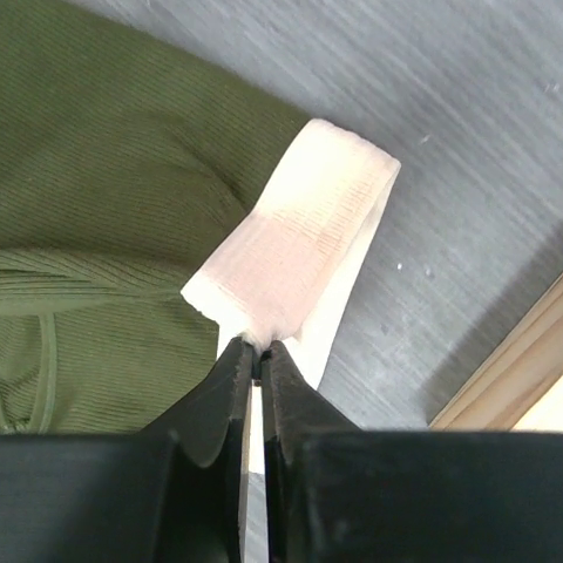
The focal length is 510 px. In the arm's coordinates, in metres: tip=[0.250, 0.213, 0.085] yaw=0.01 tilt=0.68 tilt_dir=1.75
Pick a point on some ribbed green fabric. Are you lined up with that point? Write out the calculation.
Ribbed green fabric: at (61, 151)
Where the gripper would land if lowered vertically: (280, 296)
Offset right in the picture ≈ -0.084 m
Offset up in the picture ≈ 0.061 m
Picture right, in the arm's axes = (cos(yaw), sin(yaw)) = (cos(0.01), sin(0.01)) = (1.000, 0.010)
Picture up, in the arm's axes = (-sin(yaw), cos(yaw)) = (-0.010, 1.000)
Move = offset right · picture right + offset up · picture up = -0.084 · (1.000, 0.010) + 0.061 · (-0.010, 1.000) = (-0.085, 0.060) m
New position = tip + move = (0.250, 0.213) + (-0.085, 0.060) = (0.165, 0.273) m
Length of the move = √((-0.085)² + 0.060²) = 0.104 m
Lined up (within 0.02 m)? 0.104 ≥ 0.02, so no
